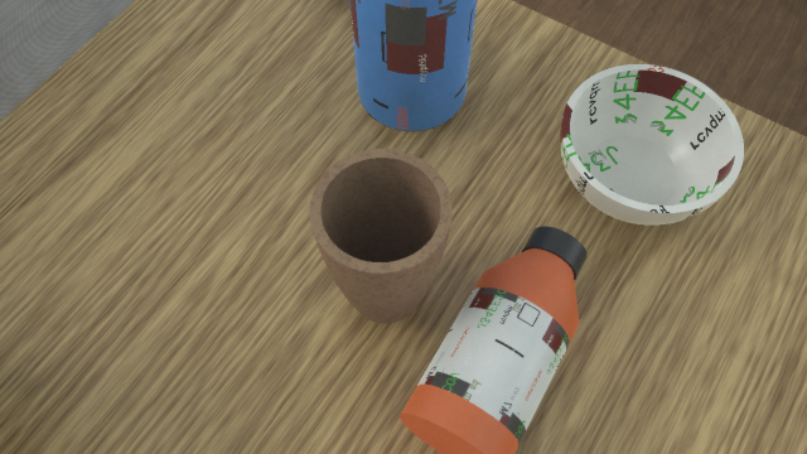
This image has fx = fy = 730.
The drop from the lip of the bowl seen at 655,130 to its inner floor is 3.8 cm.
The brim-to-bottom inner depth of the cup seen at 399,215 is 8.7 cm.
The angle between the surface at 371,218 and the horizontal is 82 degrees.
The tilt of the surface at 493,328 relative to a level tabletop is 15 degrees.
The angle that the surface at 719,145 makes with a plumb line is 15 degrees.
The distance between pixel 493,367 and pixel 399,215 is 8.9 cm.
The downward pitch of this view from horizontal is 62 degrees.
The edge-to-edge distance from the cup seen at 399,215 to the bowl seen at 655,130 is 8.1 cm.
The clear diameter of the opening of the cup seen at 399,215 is 5.1 cm.
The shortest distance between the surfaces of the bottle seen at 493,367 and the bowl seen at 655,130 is 2.7 cm.
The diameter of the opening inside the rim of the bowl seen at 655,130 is 8.5 cm.
